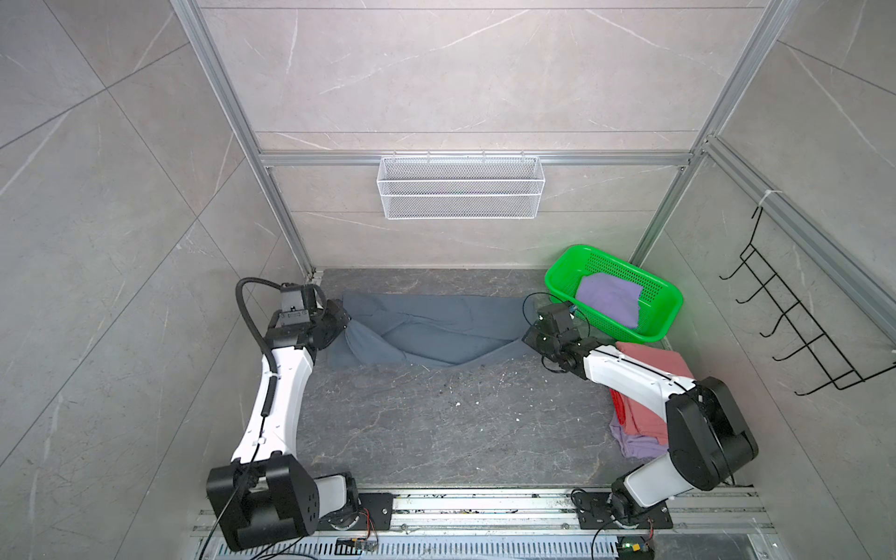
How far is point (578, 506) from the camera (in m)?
0.75
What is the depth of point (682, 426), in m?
0.45
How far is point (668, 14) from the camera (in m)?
0.71
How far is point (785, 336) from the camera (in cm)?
71.7
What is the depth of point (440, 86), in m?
0.80
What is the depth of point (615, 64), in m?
0.78
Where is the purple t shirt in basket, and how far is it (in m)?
(616, 300), 1.107 m
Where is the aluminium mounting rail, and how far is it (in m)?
(745, 510), 0.766 m
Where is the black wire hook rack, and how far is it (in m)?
(840, 375), 0.592 m
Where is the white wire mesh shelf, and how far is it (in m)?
(404, 193), 0.952 m
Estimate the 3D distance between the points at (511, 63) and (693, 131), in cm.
52.6
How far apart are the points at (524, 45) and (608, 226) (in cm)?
61.2
